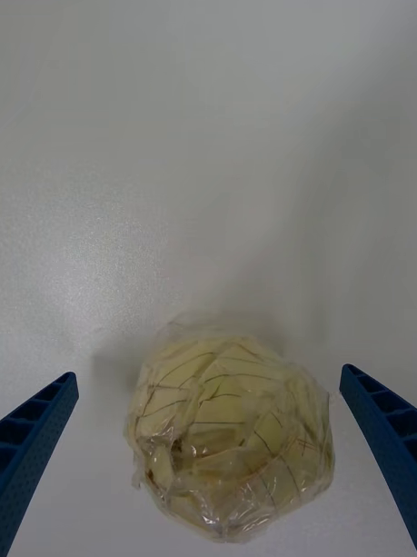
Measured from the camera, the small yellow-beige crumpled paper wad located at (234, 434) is 0.095 metres away.
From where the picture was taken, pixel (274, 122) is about 0.139 metres away.
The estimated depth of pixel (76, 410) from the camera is 0.153 metres.
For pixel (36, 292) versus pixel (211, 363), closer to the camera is pixel (211, 363).
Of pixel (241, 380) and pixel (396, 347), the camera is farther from pixel (396, 347).
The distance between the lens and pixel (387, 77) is 0.138 metres.
